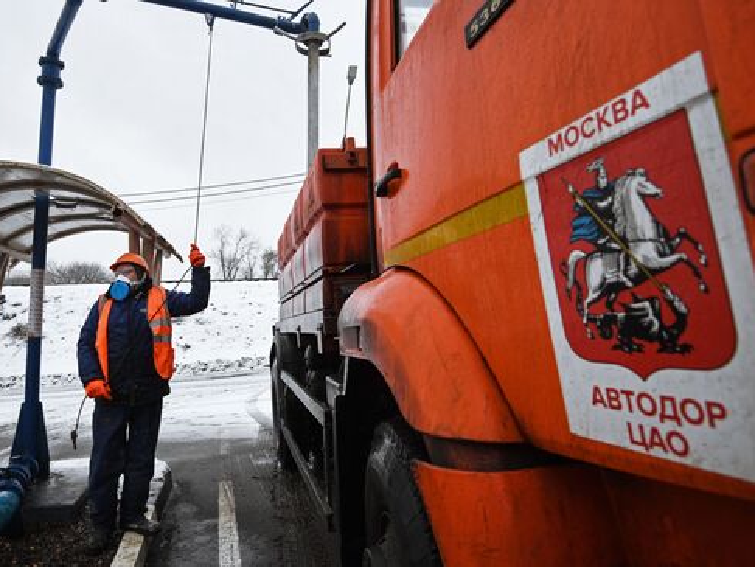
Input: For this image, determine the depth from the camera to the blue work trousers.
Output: 137.9 inches
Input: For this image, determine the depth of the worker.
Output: 136.0 inches
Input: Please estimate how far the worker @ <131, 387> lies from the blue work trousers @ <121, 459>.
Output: 17.0 inches
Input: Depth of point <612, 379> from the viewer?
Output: 44.5 inches
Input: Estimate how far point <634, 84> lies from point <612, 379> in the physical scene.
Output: 21.2 inches
